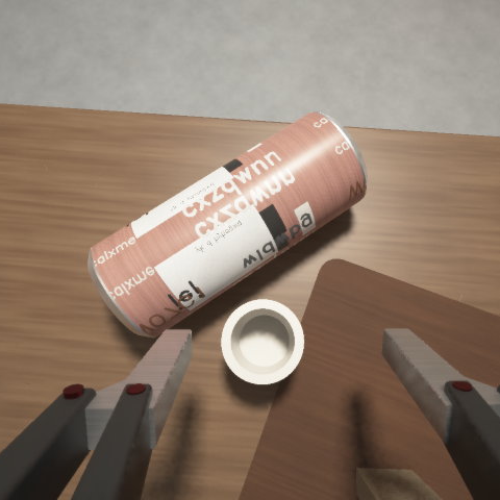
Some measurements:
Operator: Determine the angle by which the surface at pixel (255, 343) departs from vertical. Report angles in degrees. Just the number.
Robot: 90
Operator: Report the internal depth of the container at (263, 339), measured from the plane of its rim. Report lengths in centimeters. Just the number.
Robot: 2.9
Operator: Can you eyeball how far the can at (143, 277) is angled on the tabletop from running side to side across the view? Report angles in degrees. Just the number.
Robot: 33
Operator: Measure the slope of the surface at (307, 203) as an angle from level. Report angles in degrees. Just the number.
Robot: 42
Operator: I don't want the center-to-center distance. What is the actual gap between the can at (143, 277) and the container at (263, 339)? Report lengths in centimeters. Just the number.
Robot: 1.2
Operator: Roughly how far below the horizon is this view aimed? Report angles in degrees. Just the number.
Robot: 77
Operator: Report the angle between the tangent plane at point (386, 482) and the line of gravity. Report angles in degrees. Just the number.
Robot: 0
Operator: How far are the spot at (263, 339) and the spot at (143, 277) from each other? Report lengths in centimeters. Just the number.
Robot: 7.2
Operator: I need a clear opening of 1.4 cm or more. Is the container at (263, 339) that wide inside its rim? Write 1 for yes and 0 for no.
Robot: 1
